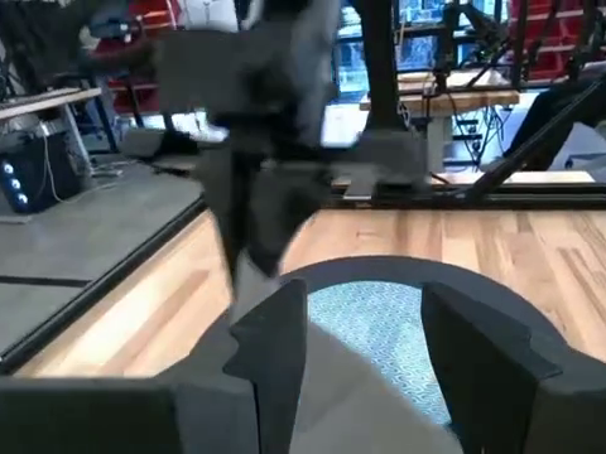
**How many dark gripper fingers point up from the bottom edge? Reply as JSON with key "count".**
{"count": 2}

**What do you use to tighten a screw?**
a screwdriver

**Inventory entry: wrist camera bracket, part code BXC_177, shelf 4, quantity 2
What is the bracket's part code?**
BXC_177

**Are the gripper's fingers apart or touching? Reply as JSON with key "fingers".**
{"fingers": "apart"}

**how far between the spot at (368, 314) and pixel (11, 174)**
roughly 139.0 inches

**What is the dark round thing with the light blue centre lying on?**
a wooden tabletop

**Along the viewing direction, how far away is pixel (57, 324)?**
roughly 20.3 inches

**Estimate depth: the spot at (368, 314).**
roughly 17.4 inches

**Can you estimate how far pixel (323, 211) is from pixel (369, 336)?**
roughly 14.3 inches

